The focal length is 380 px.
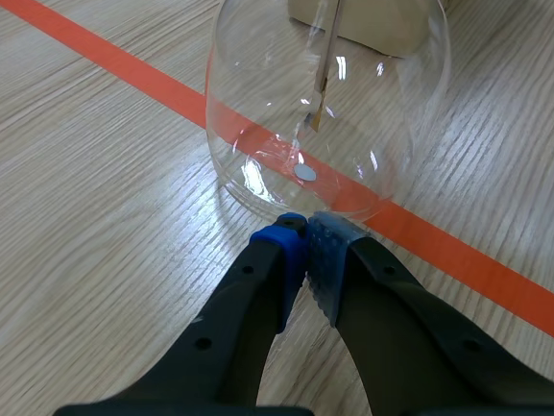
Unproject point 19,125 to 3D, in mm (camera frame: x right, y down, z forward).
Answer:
(-136, -44, 199)

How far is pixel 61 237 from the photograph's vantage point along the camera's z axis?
0.539 ft

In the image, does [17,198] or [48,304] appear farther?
[17,198]

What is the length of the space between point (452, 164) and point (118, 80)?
0.20 m

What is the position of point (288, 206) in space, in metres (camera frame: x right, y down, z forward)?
(0.005, -0.001, 0.177)

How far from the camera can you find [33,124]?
199mm

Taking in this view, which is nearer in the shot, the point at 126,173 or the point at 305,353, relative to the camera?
the point at 305,353

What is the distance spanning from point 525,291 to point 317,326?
9.4 cm

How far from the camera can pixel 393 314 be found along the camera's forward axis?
97mm

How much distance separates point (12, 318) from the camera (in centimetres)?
14.4

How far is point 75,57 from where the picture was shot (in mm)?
232

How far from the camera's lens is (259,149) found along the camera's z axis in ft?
0.64

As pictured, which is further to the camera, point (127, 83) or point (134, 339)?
point (127, 83)

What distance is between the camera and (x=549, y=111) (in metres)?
0.23

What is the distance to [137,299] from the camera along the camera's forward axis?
15.1 cm

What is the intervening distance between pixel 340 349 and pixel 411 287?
5.8cm

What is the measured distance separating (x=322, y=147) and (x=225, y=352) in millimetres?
141
